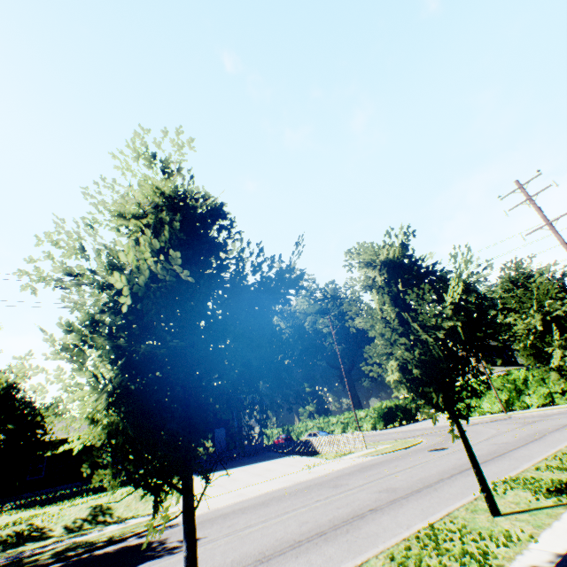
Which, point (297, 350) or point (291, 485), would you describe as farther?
point (297, 350)

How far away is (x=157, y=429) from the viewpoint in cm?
325

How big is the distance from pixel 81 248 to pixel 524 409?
36108 millimetres

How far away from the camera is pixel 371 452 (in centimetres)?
1841

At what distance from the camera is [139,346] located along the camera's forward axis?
12.4 feet

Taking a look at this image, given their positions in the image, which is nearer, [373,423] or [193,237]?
[193,237]

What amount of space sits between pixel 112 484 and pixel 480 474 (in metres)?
7.04

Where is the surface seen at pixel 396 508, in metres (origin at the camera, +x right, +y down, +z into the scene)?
(3.04, 6.07, 7.63)

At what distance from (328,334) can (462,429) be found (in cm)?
6275

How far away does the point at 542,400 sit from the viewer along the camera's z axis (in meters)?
24.3

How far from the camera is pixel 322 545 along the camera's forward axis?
20.7 ft

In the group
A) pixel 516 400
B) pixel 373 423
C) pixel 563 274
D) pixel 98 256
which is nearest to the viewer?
pixel 98 256

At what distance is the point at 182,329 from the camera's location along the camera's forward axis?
4203 mm

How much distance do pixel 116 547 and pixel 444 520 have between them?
1015 cm

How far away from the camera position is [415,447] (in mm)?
17438

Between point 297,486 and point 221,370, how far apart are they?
12.2 meters

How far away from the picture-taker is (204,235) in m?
4.86

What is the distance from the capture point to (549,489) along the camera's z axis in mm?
6348

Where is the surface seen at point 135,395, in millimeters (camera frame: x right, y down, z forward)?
(-1940, 1465, 3707)

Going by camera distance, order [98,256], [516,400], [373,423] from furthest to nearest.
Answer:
[373,423] > [516,400] > [98,256]

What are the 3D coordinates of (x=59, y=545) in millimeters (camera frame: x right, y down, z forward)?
(-8433, 9869, 10688)

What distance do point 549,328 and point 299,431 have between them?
164 feet

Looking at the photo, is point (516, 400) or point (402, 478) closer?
point (402, 478)
